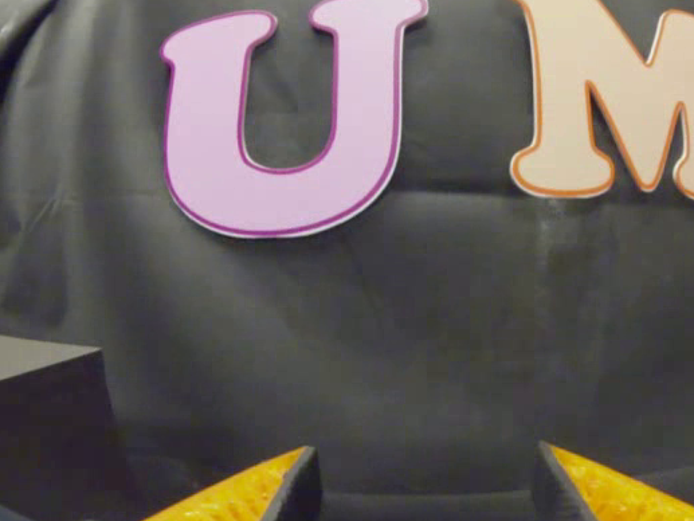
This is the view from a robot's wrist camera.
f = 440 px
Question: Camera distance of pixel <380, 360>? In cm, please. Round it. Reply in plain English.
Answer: 35 centimetres, roughly.

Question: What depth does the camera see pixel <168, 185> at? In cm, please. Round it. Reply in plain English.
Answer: Around 39 centimetres.

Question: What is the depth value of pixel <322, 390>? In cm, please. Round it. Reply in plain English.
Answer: 36 centimetres or so.

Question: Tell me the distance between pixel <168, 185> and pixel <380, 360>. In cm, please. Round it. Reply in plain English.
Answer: About 26 centimetres.

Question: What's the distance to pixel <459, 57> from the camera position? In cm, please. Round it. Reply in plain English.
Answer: That's 34 centimetres.

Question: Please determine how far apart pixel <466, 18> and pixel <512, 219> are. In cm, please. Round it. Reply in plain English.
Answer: Close to 22 centimetres.

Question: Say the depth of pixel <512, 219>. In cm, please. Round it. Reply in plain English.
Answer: It's roughly 33 centimetres from the lens.

